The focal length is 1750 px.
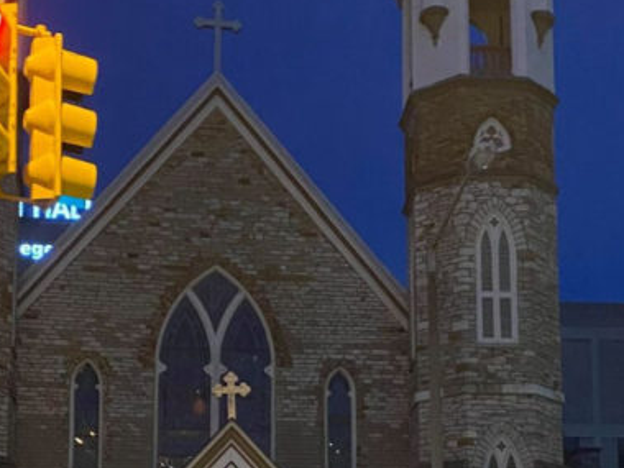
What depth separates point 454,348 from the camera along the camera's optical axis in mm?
34455

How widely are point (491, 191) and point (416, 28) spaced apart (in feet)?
13.6

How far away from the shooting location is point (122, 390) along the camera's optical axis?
35.6 meters

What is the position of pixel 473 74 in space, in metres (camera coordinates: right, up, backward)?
(3.36, 3.31, -36.52)

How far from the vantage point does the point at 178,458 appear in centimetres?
3555

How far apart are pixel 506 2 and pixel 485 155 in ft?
14.4

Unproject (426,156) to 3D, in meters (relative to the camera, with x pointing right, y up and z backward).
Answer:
(2.35, 1.59, -36.14)

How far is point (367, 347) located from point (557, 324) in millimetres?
3982

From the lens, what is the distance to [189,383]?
3603 cm

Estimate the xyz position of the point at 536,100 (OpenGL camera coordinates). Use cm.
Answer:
(461, 273, -3613)

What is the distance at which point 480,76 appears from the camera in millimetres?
36108

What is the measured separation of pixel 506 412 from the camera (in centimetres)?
3411

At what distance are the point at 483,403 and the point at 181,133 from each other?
8.84 meters

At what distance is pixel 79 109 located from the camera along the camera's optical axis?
10.7 meters

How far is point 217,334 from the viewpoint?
3629 cm

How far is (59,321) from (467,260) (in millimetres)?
8404

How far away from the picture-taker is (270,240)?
1452 inches

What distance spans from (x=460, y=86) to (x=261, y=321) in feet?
20.8
